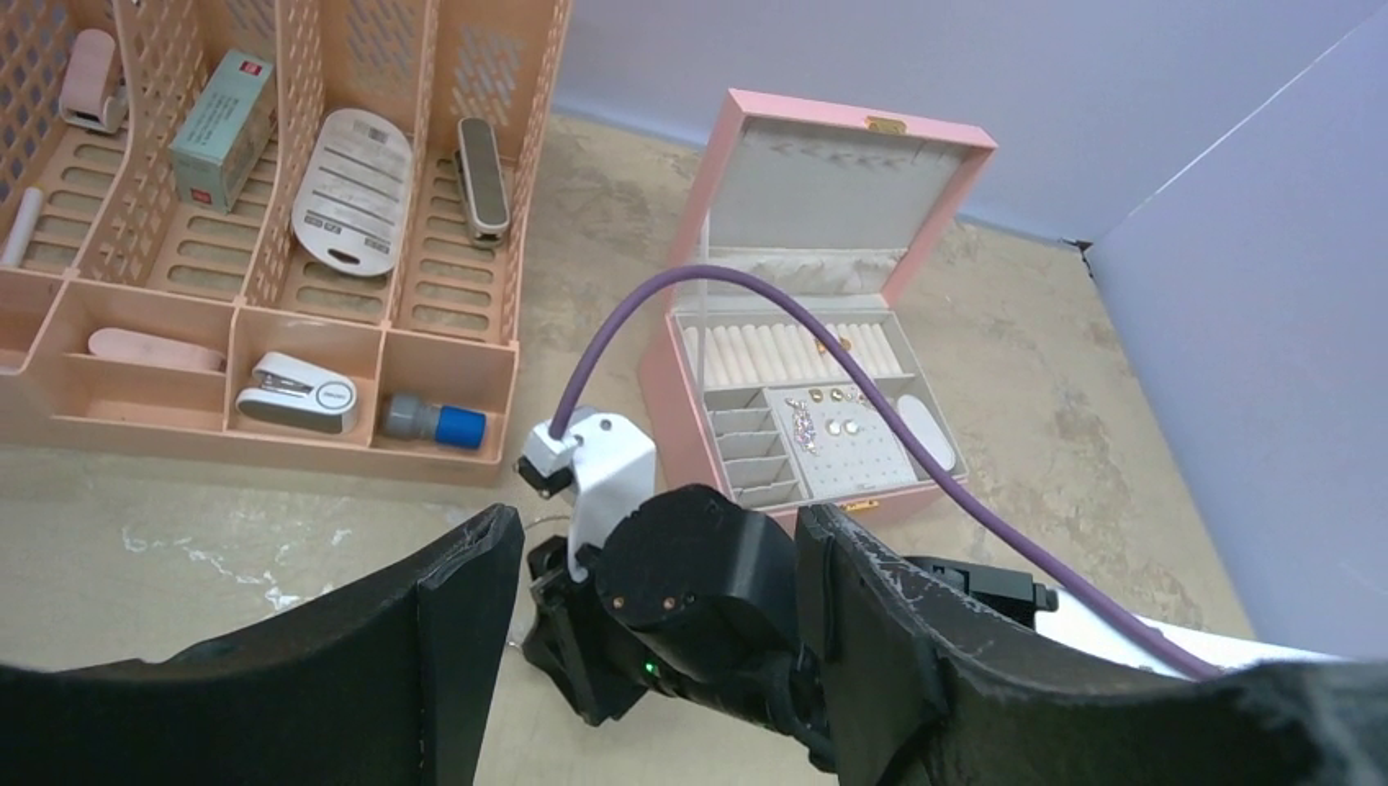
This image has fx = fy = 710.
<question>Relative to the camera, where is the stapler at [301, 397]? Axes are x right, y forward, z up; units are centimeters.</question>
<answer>(-24.9, 43.3, 0.2)</answer>
